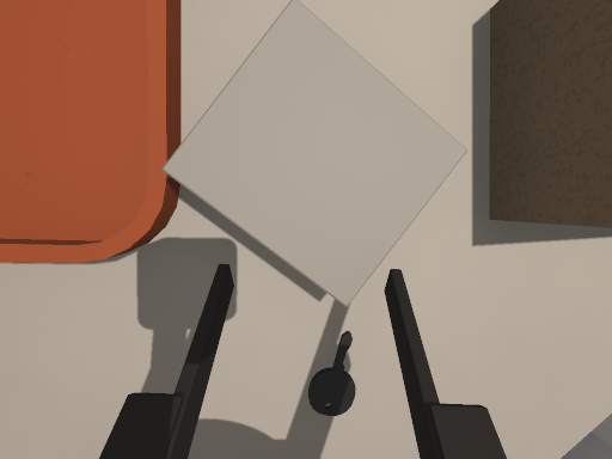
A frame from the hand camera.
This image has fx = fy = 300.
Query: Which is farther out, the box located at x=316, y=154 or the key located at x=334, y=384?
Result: the key
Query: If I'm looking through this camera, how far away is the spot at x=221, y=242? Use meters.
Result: 0.153 meters
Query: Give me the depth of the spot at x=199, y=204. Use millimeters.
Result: 150 millimeters
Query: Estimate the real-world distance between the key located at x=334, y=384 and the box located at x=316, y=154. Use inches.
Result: 4.8 inches
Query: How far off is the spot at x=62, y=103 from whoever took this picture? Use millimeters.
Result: 138 millimeters
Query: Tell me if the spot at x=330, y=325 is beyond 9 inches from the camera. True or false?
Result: false
